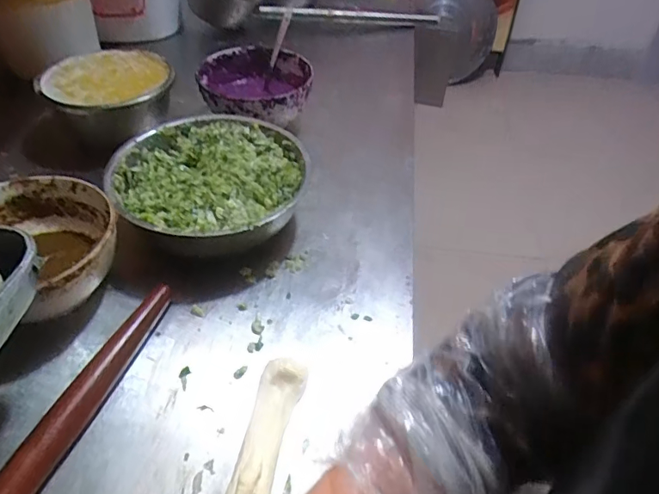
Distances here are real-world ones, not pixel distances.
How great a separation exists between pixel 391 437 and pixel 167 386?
0.843 ft

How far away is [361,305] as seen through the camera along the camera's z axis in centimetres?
53.7

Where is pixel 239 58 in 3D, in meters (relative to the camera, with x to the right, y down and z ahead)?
(-0.156, -0.327, 0.838)

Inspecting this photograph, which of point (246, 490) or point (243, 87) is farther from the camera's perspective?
point (243, 87)

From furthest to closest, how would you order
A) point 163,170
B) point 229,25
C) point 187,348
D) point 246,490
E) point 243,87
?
1. point 229,25
2. point 243,87
3. point 163,170
4. point 187,348
5. point 246,490

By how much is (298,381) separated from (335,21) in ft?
3.330

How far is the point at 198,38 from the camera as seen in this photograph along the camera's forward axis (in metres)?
1.171

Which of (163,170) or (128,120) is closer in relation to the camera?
(163,170)

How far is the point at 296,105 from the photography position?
0.754 m

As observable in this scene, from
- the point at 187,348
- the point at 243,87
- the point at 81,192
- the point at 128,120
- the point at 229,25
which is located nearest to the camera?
the point at 187,348

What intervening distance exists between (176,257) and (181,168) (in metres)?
0.147

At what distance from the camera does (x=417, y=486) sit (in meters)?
0.279

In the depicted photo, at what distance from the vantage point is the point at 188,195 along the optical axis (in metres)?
0.572

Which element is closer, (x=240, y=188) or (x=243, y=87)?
(x=240, y=188)

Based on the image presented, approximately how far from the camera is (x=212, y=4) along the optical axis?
105.6 cm

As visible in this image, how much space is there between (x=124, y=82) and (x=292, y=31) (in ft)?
2.286

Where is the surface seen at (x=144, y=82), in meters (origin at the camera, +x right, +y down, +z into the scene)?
(-0.284, -0.252, 0.740)

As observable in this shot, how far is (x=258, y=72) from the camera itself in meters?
0.844

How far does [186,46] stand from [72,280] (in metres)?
0.924

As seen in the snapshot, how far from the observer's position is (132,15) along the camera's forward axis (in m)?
1.093

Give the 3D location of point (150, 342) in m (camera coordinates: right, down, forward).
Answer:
(-0.183, 0.097, 0.494)

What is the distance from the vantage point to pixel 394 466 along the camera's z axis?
0.285 m

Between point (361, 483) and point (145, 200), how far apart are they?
1.345 ft
